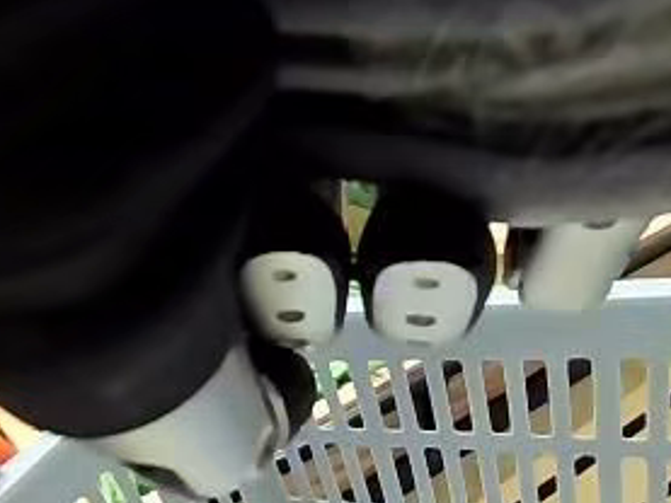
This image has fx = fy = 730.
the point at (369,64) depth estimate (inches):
2.8
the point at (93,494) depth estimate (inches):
10.4
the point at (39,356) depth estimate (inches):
2.8
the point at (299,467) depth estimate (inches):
13.2
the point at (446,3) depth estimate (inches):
2.6
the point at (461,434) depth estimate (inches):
12.1
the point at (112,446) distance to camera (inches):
3.4
